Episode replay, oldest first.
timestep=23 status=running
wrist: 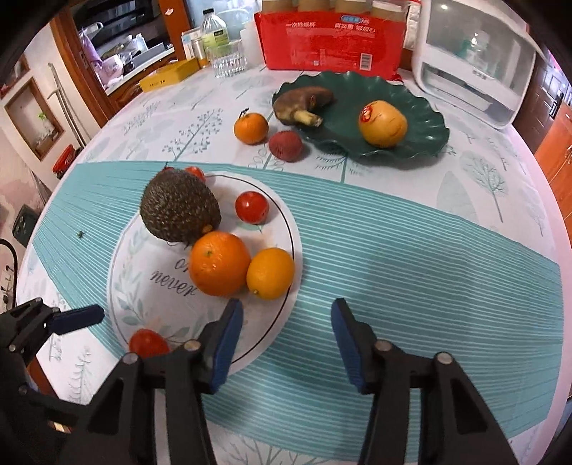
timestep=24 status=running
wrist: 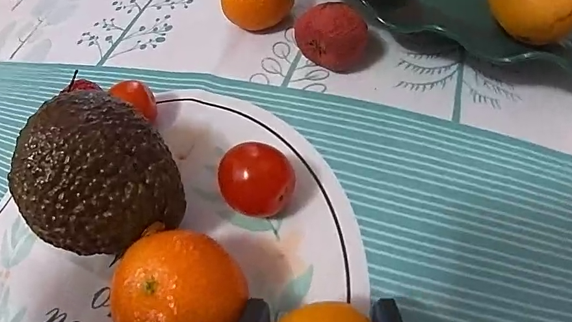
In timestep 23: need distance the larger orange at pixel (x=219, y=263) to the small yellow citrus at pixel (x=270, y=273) roughly 34 mm
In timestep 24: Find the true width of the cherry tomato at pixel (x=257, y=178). Just about 29 mm.
